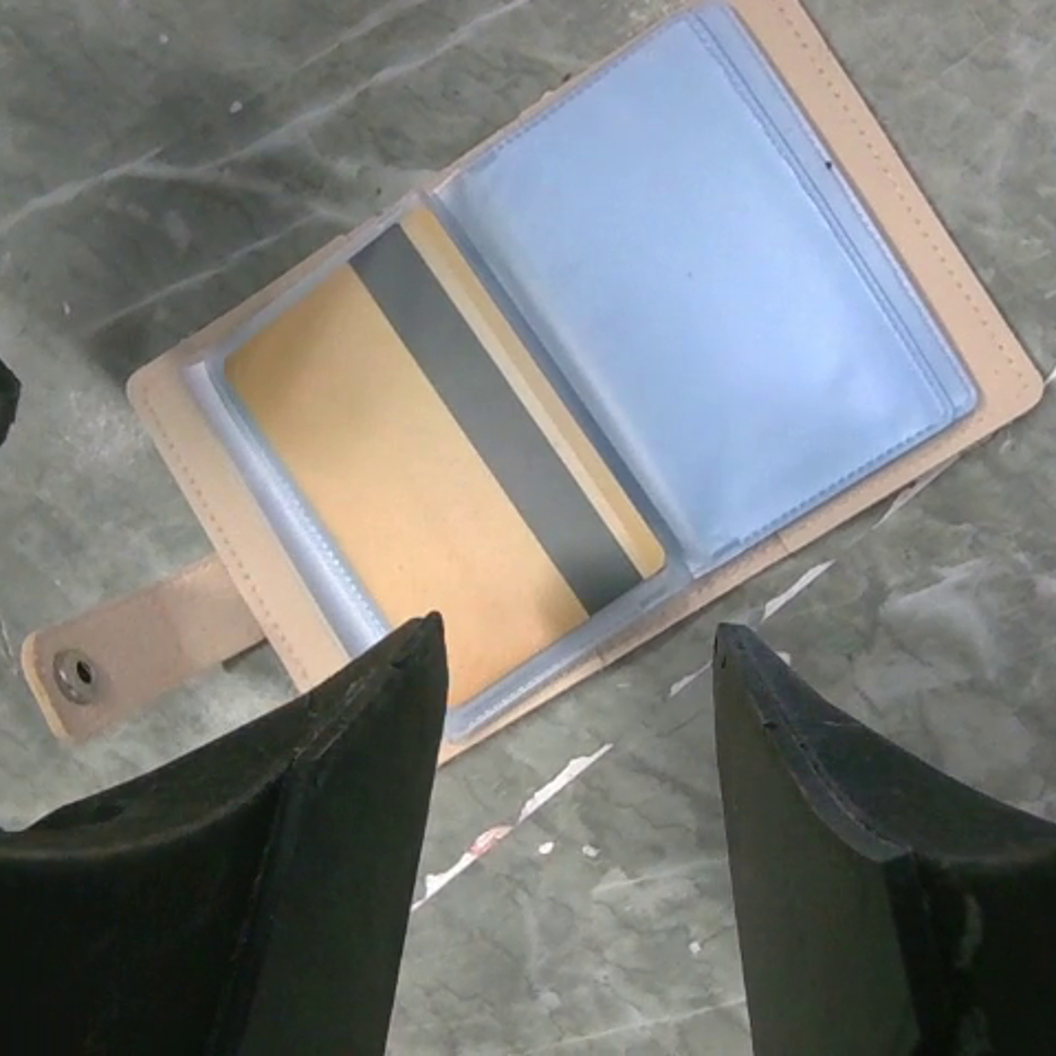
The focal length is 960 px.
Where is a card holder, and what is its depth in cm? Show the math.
Pixel: (654, 342)
Opposite edges: (248, 601), (907, 175)
Apparent size = √((907 − 248)² + (601 − 175)²) = 785 px
Real size ≈ 15.8 cm
Distance from the camera = focal length × real size / apparent size = 960 × 15.8 / 785 = 19.3 cm
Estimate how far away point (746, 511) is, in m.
0.19
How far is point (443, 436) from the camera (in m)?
0.19
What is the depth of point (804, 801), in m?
0.08
